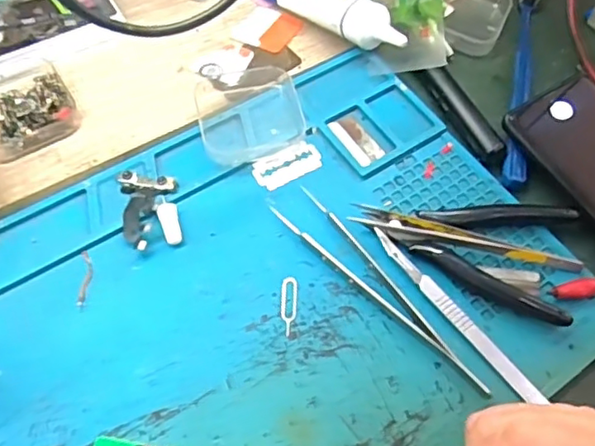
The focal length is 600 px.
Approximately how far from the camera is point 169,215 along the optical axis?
0.344 meters

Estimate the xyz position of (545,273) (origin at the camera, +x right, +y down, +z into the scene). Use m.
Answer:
(0.142, 0.029, 0.334)

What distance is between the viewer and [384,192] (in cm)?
35.9

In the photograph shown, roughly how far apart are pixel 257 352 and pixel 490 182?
17.5cm

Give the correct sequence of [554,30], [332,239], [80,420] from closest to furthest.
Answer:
[80,420] < [332,239] < [554,30]

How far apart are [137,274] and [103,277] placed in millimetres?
18

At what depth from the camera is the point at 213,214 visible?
350 mm

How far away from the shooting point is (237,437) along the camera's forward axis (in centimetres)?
28.9

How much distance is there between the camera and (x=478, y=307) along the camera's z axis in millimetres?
322

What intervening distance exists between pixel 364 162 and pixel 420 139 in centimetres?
3.9

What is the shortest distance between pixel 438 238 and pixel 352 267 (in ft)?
0.169

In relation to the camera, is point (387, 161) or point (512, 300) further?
point (387, 161)

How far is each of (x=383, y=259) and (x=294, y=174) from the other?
78 mm

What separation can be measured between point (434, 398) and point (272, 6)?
0.301m

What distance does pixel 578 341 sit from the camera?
1.018ft

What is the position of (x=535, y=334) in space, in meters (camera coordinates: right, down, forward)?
(0.128, 0.060, 0.314)

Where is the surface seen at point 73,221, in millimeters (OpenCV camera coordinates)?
(-126, -1, 344)

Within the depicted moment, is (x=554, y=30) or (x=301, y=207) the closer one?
(x=301, y=207)

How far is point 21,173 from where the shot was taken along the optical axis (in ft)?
1.210

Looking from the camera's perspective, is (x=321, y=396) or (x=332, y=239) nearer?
(x=321, y=396)

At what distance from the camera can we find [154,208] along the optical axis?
1.130ft

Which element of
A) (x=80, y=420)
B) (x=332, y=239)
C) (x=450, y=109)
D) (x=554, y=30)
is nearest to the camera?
(x=80, y=420)

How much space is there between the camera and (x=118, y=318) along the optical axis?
32.0 cm
